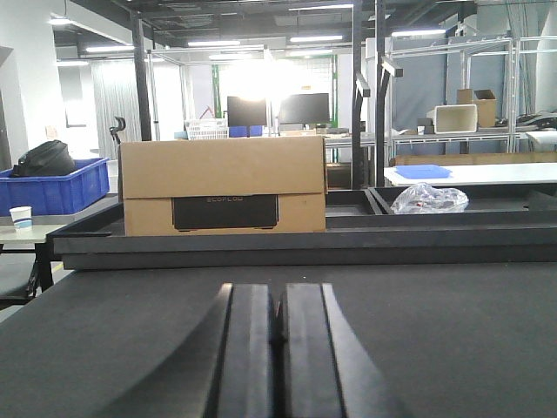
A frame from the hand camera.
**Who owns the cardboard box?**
The photo can't tell me that.

**Need to know if the plastic bag at (428, 198) is further from the camera than pixel (323, 327).**
Yes

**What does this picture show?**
A gripper reaches over a wide dark surface towards a cardboard box, with a blue bin, a clear plastic bag, monitors and shelving in a bright workspace behind.

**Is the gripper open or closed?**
It looks closed, or nearly so.

